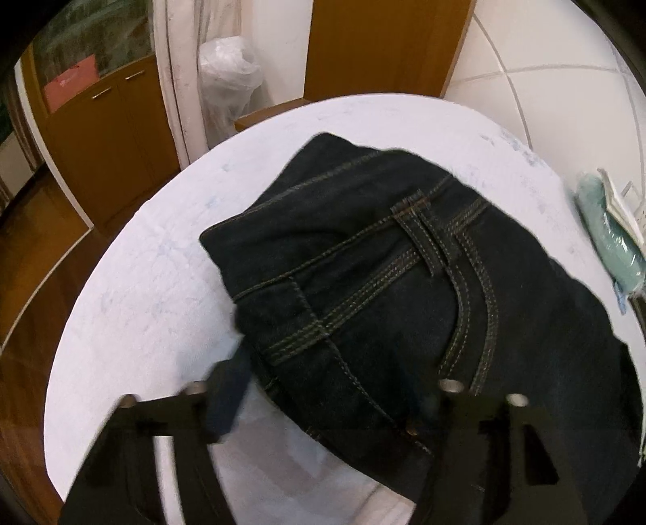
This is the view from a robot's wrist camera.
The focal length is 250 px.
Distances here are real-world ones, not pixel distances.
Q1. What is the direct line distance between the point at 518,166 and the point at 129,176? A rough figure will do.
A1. Somewhere around 54 inches.

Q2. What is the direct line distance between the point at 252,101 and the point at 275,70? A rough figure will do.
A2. Somewhere around 8 inches.

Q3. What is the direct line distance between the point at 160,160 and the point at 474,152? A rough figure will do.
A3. Somewhere around 50 inches.

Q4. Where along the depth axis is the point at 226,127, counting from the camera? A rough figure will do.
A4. 40 inches.

